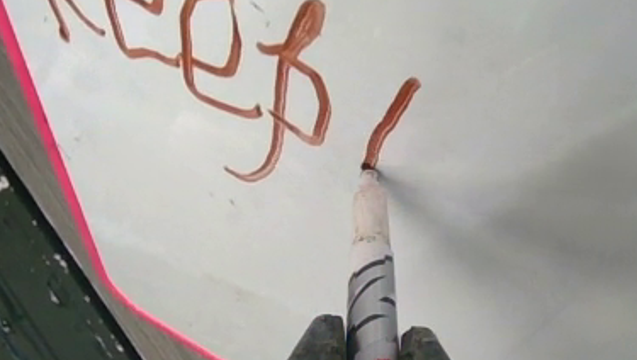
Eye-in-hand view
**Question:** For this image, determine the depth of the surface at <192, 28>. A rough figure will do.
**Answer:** 19 centimetres

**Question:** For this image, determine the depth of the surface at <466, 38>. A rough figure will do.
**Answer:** 14 centimetres

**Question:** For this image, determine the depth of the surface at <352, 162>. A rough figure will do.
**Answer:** 19 centimetres

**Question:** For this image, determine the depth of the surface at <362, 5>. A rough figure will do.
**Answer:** 15 centimetres

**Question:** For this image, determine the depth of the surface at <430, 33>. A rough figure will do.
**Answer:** 15 centimetres

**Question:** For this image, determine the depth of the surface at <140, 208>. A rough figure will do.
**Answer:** 28 centimetres

